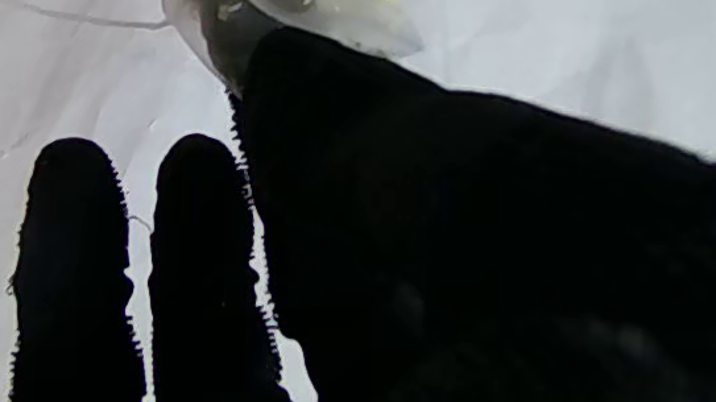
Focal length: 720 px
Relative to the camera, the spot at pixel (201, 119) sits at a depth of 337 millimetres.
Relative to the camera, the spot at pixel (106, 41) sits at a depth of 356 millimetres.
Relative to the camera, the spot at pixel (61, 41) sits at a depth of 358 millimetres.
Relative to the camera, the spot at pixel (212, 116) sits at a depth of 336 millimetres.
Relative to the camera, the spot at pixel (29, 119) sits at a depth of 342 millimetres.
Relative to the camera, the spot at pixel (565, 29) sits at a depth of 348 millimetres.
